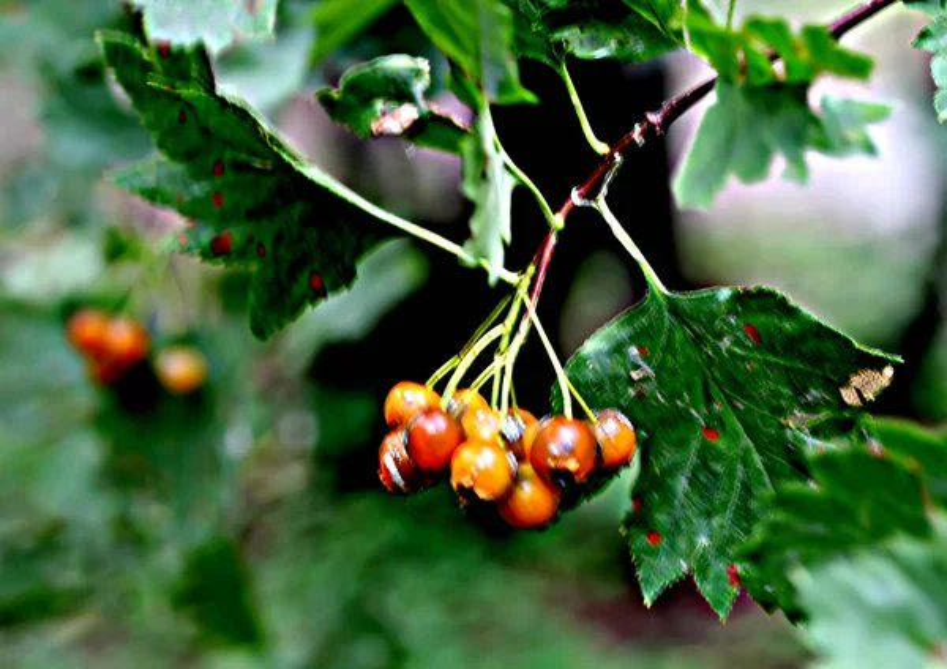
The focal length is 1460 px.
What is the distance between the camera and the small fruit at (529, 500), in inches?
8.5 inches.
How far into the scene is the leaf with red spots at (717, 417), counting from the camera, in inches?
9.0 inches.
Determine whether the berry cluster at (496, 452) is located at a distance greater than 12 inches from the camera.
Nope.
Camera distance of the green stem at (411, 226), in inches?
9.1 inches.
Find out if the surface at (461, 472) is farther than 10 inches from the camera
Nope.
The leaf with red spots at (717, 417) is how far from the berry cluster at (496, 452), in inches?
1.5 inches.
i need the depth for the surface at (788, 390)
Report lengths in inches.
8.8 inches.
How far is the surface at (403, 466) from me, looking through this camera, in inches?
8.7 inches.
